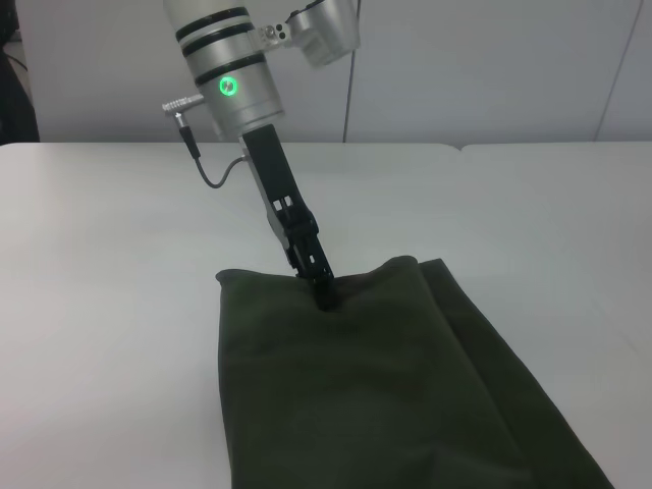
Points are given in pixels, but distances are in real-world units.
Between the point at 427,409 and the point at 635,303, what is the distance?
0.861 feet

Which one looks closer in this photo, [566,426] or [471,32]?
[566,426]

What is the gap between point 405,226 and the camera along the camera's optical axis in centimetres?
67.0

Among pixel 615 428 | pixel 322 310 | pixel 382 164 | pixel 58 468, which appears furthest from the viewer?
pixel 382 164

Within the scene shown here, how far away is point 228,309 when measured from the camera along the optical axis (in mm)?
507

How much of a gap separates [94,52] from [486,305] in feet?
1.808

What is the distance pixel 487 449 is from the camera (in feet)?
1.379

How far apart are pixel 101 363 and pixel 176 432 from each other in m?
0.092

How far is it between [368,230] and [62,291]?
302mm

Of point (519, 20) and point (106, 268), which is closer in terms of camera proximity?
point (106, 268)

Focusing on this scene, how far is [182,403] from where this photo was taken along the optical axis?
436mm

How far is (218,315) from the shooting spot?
0.520 m

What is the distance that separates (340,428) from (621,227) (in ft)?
1.479

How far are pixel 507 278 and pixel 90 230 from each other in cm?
41.2

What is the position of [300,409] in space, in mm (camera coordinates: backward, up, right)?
(-435, -114, -22)

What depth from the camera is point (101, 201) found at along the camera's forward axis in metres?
0.664

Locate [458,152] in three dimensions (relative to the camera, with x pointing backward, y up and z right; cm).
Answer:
(-85.1, 12.9, 17.5)

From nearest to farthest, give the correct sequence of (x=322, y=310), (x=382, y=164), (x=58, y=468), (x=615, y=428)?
(x=58, y=468) < (x=615, y=428) < (x=322, y=310) < (x=382, y=164)

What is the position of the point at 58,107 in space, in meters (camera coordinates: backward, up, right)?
(-0.786, 0.175, -0.344)

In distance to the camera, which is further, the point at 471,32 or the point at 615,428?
the point at 471,32

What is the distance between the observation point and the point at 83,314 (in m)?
0.508

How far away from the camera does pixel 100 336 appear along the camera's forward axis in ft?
1.598

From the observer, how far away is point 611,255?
2.141 feet
